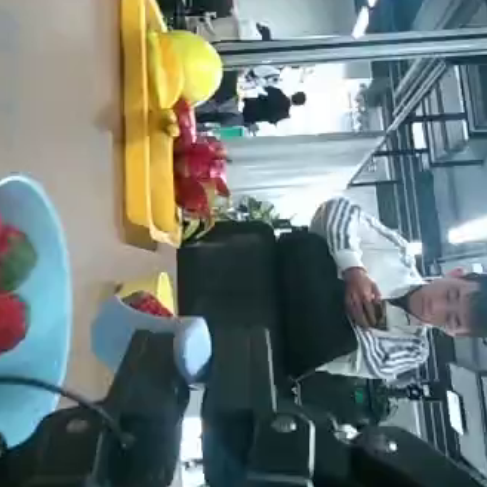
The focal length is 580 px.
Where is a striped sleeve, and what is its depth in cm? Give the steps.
Position in the image: (336, 222)
Edges: (319, 235), (359, 234)
Span in the image = √((359 − 319)² + (235 − 234)²) = 40 px
True span ≈ 11.2 cm
Distance = focal length × true span / span in the image = 580 × 11.2 / 40 = 162.4 cm
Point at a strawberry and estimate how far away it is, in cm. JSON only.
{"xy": [0, 313], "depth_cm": 25.4}
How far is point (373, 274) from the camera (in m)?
1.610
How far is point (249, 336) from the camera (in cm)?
14.2
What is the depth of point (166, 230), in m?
0.765
